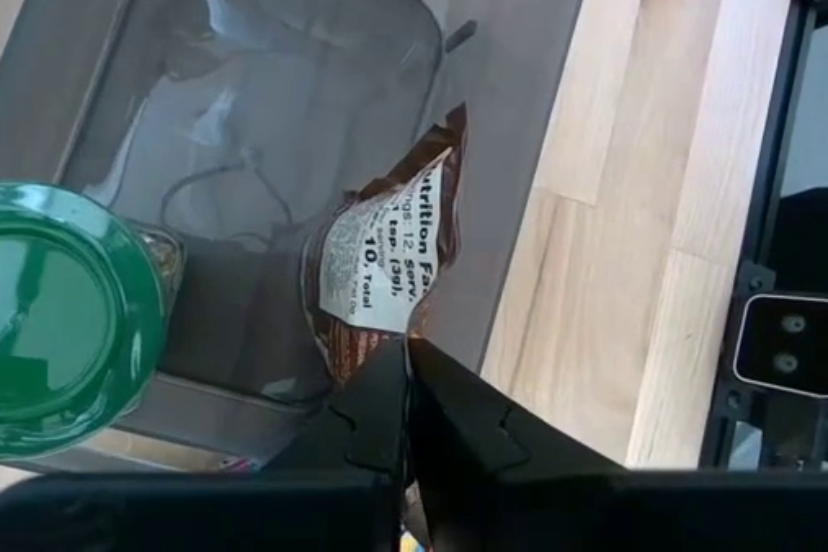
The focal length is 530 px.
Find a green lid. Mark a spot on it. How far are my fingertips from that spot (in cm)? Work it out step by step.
Where the fingertips would meet: at (397, 356), depth ≈ 11.0 cm
Green lid: at (8, 312), depth ≈ 8.2 cm
Forward = object depth − fingertip depth = 8.2 − 11.0 = -2.8 cm
Right of the fingertips ≈ -6.3 cm
Down from the fingertips ≈ -1.1 cm
Total distance = √(forward² + right² + down²) = √((-2.8)² + (-6.3)² + (-1.1)²) = 7.0 cm
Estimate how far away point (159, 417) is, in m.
0.193
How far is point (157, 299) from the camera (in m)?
0.091
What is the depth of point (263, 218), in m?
0.204
